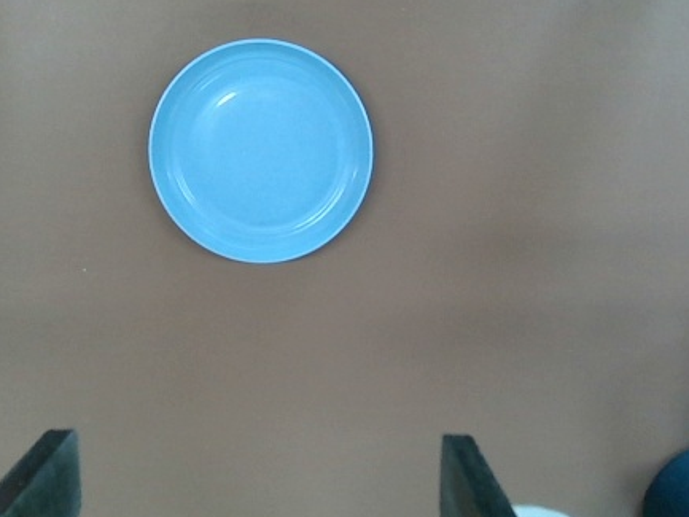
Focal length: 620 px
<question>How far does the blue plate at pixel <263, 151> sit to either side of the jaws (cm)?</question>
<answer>2.5 centimetres to the left.</answer>
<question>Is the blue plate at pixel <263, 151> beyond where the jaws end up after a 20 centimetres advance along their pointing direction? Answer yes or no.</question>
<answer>Yes.</answer>
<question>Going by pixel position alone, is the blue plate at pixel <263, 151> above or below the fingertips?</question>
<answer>Above.</answer>
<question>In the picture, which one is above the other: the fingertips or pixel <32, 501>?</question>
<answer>The fingertips.</answer>
